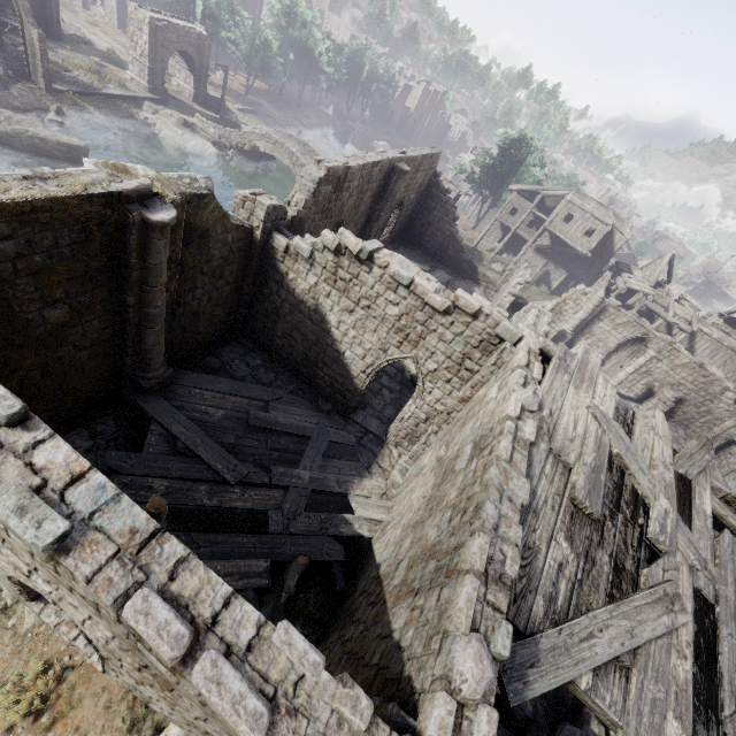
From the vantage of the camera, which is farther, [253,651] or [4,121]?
[4,121]

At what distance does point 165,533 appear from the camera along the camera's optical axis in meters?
3.83

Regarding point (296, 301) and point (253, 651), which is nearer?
point (253, 651)

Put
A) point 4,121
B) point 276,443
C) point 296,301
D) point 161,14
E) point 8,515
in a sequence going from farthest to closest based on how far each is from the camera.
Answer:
point 161,14
point 4,121
point 296,301
point 276,443
point 8,515

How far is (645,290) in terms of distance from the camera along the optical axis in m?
34.0

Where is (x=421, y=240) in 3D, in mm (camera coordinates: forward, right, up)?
(30000, 4359, 10359)

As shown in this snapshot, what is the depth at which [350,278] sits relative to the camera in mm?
11906

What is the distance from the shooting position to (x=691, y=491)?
9398 millimetres

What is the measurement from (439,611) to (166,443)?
874 cm

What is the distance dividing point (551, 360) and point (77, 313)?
11.4 m

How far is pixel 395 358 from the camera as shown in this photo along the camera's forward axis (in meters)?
12.5

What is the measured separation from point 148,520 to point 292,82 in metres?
98.2

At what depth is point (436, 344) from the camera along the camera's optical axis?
11.7 metres

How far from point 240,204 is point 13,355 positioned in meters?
7.46

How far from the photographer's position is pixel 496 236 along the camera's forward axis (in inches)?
1758

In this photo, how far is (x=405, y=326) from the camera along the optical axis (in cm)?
1188

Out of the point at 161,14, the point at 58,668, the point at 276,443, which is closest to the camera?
the point at 58,668

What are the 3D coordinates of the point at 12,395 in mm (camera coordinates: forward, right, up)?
(3877, -3750, -285)

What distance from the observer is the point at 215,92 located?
45062 mm

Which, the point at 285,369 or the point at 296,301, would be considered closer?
the point at 296,301

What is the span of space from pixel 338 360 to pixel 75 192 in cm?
874

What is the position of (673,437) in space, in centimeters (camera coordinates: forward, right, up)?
(2691, 2232, -509)

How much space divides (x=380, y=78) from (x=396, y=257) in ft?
279
